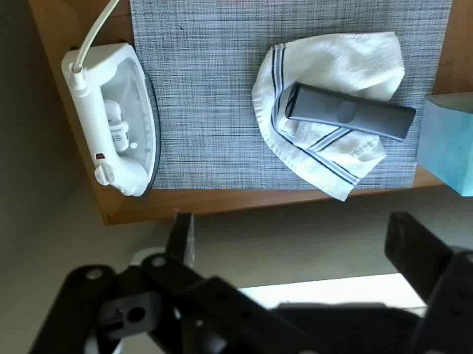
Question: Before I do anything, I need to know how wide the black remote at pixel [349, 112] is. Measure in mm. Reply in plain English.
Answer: The breadth of the black remote at pixel [349, 112] is about 47 mm.

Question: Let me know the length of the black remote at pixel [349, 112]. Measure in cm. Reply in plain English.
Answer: Taking its longest dimension, the black remote at pixel [349, 112] measures about 19.7 cm.

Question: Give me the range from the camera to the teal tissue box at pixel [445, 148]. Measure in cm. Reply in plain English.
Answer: The teal tissue box at pixel [445, 148] is at a depth of 51.7 cm.

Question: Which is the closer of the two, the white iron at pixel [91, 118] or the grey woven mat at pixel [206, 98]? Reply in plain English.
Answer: Between the white iron at pixel [91, 118] and the grey woven mat at pixel [206, 98], the one that comes first in depth is the white iron.

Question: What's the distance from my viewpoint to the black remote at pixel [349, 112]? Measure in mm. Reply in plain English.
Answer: The range from the camera to the black remote at pixel [349, 112] is 513 mm.

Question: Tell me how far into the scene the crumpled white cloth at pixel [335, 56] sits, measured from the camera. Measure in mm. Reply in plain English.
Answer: Along the camera's viewing axis, the crumpled white cloth at pixel [335, 56] is 503 mm out.

